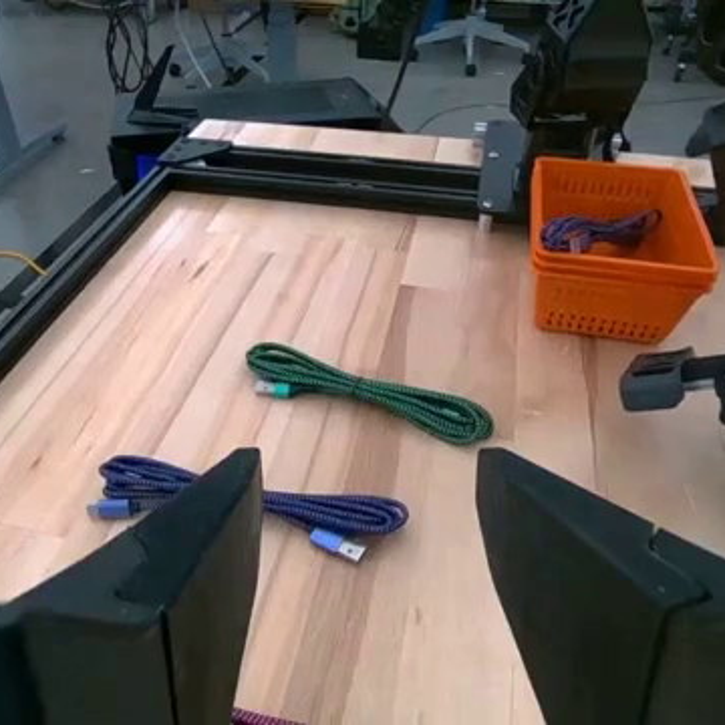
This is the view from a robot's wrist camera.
Grasp planning: width of the orange bin?
(a) 4.6 inches (b) 8.0 inches

(a) 4.6 inches

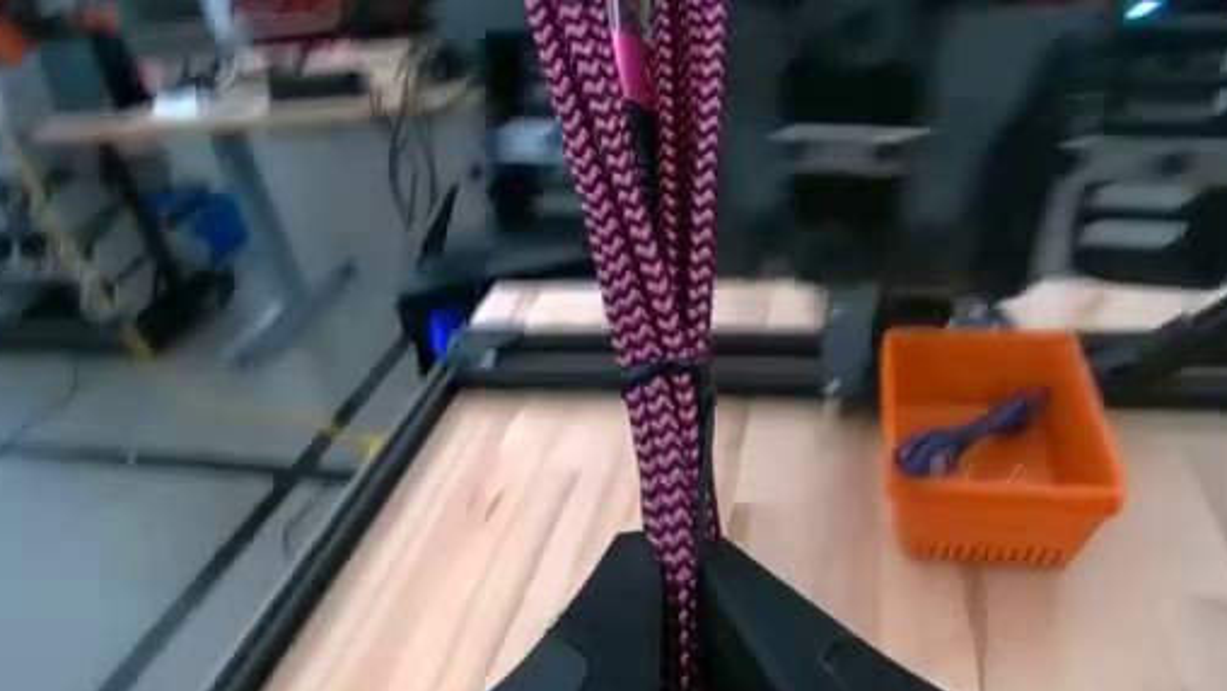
Grasp planning: width of the orange basket?
(a) 4.6 inches (b) 2.3 inches (c) 9.4 inches

(a) 4.6 inches

